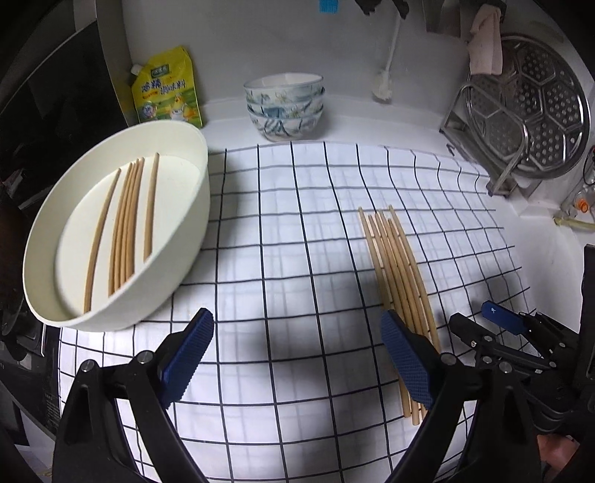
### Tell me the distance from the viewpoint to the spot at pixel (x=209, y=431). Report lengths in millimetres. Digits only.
140

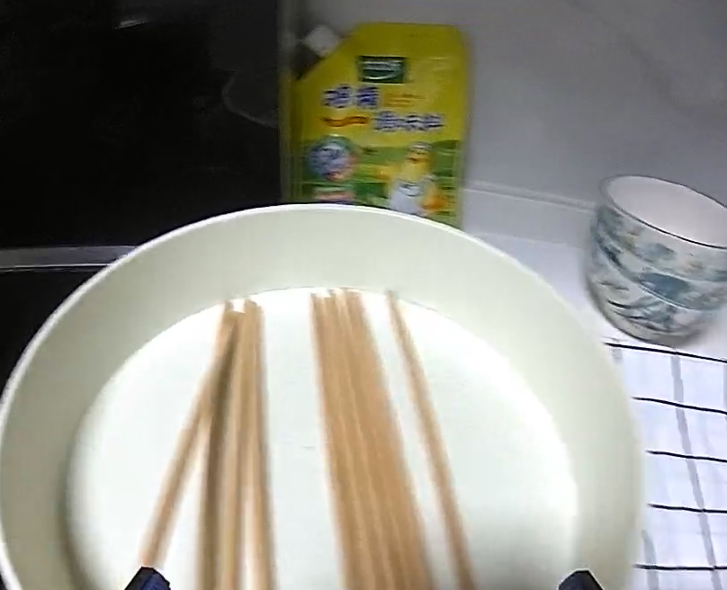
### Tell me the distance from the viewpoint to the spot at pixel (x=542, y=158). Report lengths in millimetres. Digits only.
435

